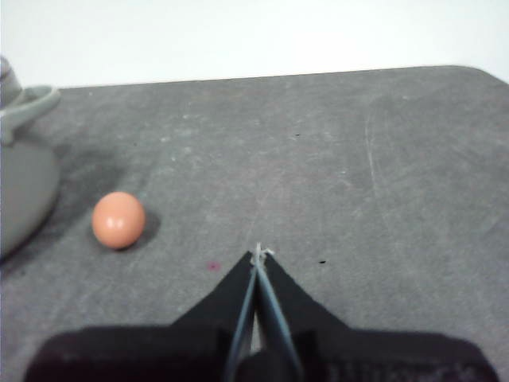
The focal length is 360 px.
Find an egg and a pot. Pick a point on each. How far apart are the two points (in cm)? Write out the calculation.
Egg: pixel (118, 220), depth ≈ 29.8 cm
Pot: pixel (24, 183), depth ≈ 30.0 cm
Offset across the image ≈ 8.4 cm
Depth offset = 30.0 - 29.8 = 0.2 cm
Straight-line distance = √(offset across the image² + depth offset²) = √(8.4² + 0.2²) = 8.4 cm
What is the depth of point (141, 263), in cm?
29.9
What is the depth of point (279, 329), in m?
0.085
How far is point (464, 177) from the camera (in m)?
0.377
